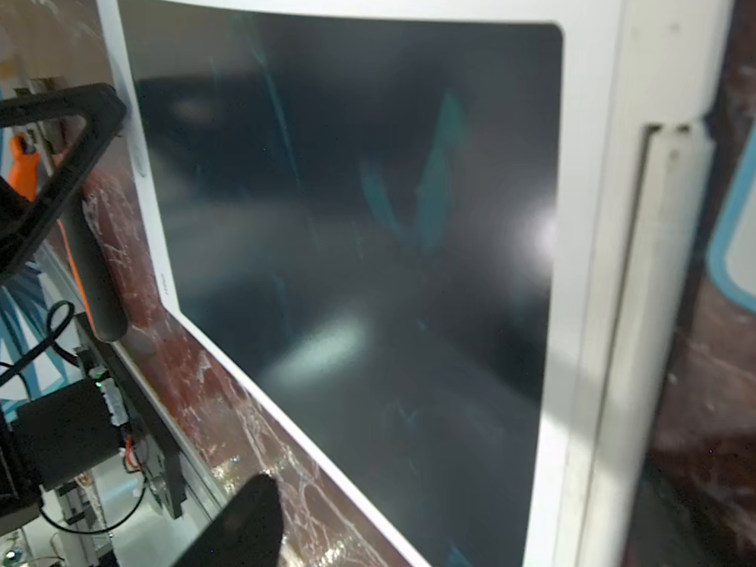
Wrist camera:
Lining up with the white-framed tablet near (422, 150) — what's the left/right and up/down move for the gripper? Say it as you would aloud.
Zero inches to the left, then two inches up.
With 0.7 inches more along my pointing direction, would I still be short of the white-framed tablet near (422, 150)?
Yes.
